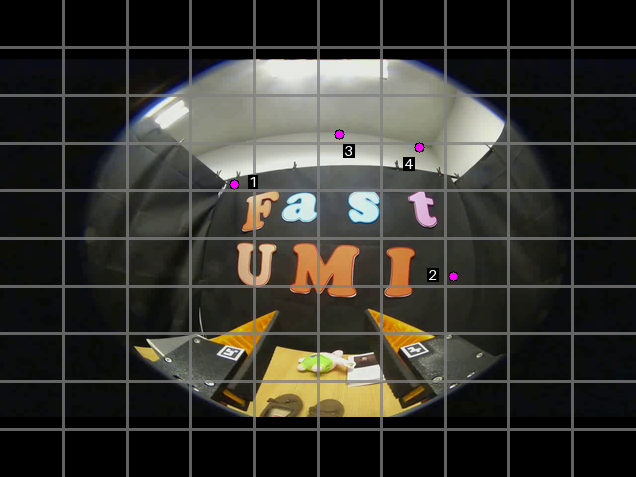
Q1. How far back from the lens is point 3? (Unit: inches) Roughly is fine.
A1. 72 inches

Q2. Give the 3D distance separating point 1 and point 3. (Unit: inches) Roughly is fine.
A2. 66 inches

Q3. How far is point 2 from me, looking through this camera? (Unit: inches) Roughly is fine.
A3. 28 inches

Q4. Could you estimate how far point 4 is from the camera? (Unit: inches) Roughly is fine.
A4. 67 inches

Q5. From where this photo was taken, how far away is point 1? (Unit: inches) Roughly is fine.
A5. 50 inches

